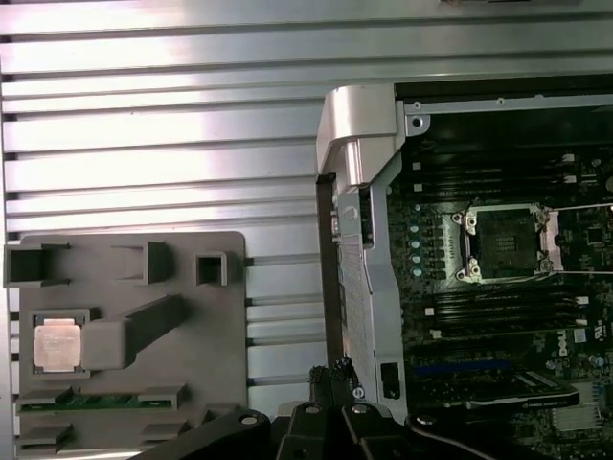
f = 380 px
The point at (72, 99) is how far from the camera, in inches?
14.9 inches
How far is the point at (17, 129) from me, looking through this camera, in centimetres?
37.7 centimetres
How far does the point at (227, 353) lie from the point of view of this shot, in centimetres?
37.1 centimetres
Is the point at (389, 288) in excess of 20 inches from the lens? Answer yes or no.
No
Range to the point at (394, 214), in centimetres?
36.6 centimetres
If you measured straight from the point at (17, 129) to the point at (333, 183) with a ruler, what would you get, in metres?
0.322 metres
